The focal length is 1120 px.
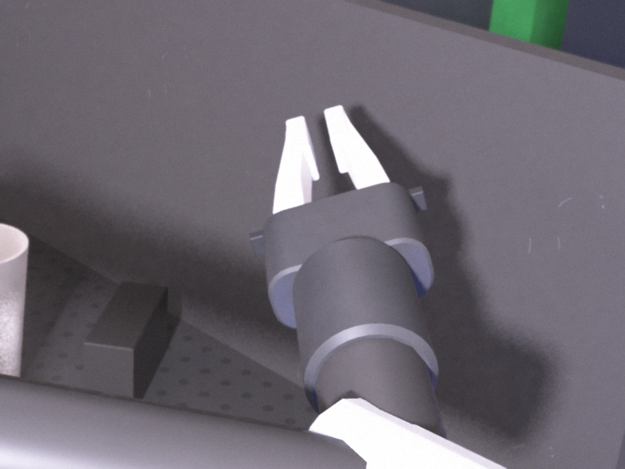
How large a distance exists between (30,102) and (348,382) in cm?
63.0

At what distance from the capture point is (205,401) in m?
0.801

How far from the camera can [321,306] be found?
447 mm

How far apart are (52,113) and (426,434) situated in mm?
644

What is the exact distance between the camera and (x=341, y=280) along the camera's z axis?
1.491 ft

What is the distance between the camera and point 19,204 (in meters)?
1.017

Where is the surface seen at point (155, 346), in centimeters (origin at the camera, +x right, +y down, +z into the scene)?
(-11.5, 8.2, 81.6)

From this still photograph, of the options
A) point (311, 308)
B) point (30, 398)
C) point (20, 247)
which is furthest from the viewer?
point (20, 247)

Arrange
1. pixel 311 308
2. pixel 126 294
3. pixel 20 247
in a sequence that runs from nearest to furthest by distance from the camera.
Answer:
1. pixel 311 308
2. pixel 20 247
3. pixel 126 294

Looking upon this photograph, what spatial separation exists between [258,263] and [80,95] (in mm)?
219

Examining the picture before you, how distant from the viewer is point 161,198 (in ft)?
2.871

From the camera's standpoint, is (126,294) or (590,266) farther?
(126,294)

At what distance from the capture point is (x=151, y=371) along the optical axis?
81.3cm

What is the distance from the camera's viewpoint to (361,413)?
38.0 centimetres

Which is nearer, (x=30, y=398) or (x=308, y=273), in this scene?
(x=30, y=398)

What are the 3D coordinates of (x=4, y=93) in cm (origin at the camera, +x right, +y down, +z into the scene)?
(-27.1, -12.4, 98.2)

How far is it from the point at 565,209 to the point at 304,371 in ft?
0.826

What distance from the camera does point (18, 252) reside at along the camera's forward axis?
74.2 centimetres

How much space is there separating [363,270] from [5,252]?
400 millimetres

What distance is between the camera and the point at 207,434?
351 mm

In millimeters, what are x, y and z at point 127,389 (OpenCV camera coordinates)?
(-127, 106, 766)

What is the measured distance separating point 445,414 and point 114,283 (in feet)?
1.116

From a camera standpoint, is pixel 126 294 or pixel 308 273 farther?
pixel 126 294
